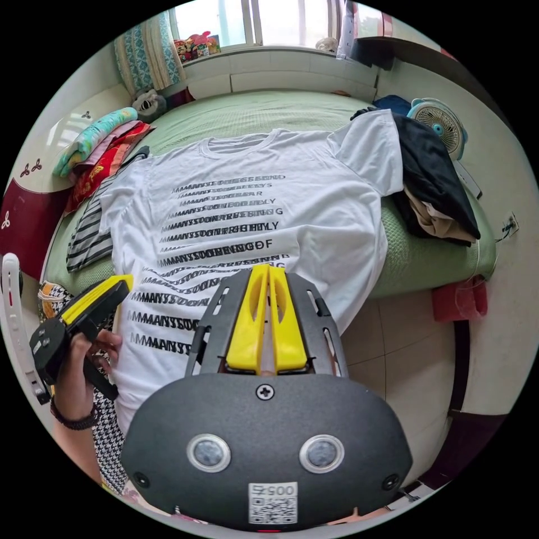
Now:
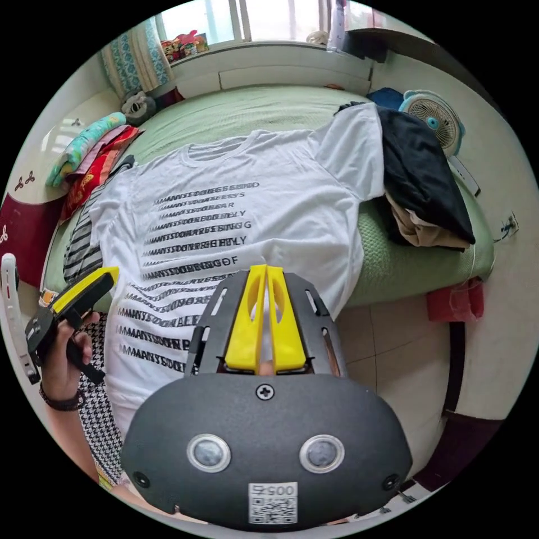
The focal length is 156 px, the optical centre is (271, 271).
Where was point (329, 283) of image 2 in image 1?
[357, 269]
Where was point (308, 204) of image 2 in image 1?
[335, 196]
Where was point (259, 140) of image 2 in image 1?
[280, 137]
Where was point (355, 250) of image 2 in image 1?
[381, 238]
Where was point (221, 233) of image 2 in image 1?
[251, 219]
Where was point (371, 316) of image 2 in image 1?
[380, 316]
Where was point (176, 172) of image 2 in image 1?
[197, 162]
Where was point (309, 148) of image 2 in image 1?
[329, 148]
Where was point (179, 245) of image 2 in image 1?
[204, 230]
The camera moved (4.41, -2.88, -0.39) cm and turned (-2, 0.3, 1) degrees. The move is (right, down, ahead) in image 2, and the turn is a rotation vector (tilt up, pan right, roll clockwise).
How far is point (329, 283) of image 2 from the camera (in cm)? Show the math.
Same point in image 1: (357, 269)
Lens distortion: too large to triangulate
Depth: about 21.8 cm
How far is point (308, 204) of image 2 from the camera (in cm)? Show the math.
Same point in image 1: (335, 196)
Lens distortion: too large to triangulate
Depth: about 22.6 cm
